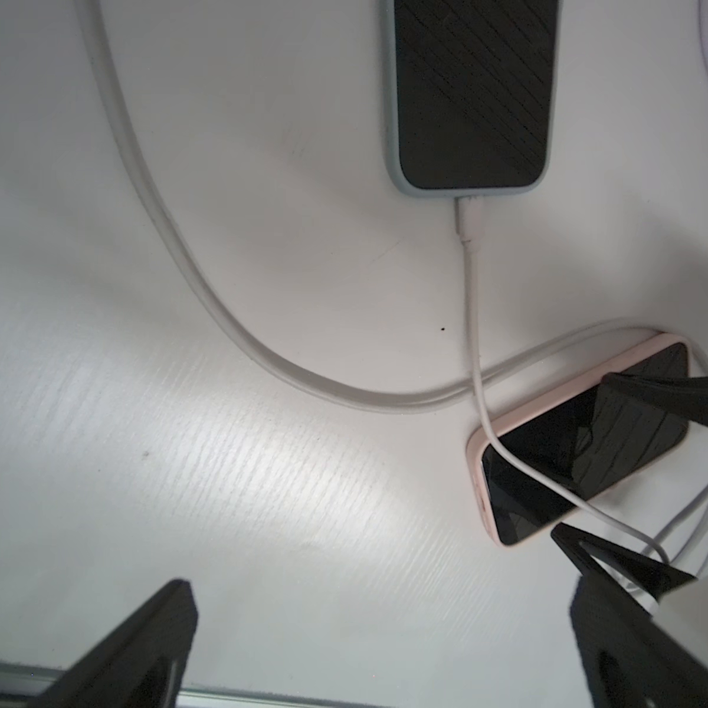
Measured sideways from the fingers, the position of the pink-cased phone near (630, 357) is 14 cm to the right.
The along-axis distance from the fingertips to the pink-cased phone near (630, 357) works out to 15 cm.
